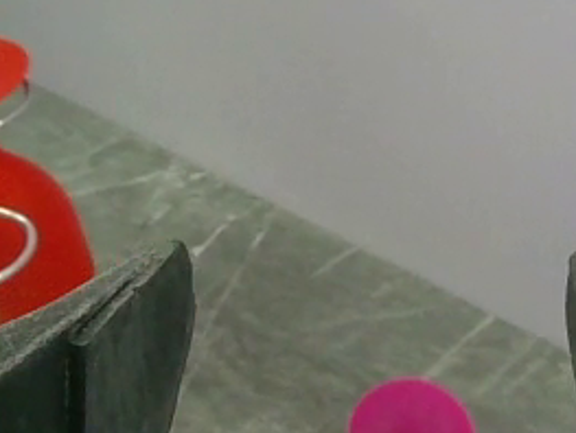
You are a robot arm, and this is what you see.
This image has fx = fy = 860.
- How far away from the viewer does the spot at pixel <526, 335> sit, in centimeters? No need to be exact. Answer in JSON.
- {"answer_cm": 81}
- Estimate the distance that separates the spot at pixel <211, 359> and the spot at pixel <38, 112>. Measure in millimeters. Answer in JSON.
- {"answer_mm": 359}
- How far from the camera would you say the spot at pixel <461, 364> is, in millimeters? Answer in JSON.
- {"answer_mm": 781}
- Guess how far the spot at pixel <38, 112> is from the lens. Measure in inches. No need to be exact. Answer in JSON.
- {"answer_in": 38}
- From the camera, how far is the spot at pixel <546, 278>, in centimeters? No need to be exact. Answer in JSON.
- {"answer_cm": 75}
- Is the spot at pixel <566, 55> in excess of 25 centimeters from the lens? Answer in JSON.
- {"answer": true}
